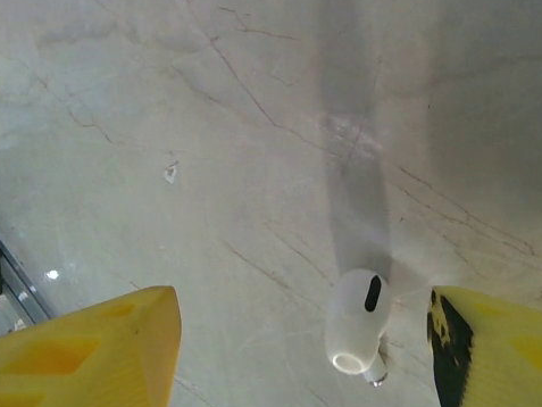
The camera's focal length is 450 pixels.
Does the white earbud at pixel (360, 305) stretch wider than 3.1 centimetres? Answer yes or no. Answer: No
